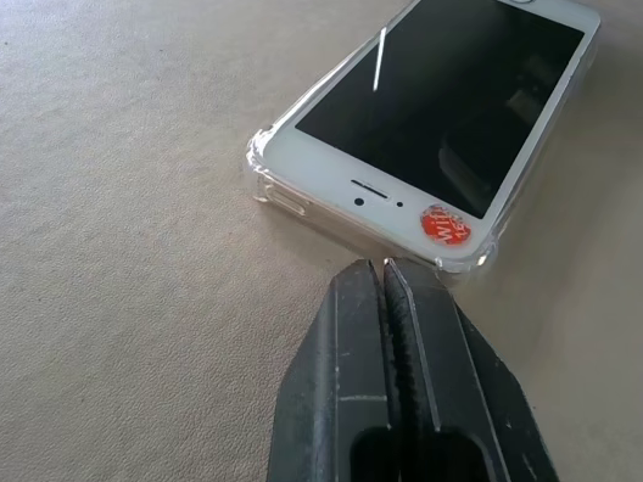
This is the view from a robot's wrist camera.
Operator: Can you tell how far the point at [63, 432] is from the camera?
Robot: 80 mm.
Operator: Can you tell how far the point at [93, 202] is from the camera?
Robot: 110 mm.
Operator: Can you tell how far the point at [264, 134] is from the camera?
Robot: 116 mm.
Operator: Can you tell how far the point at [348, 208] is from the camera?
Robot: 106 mm.
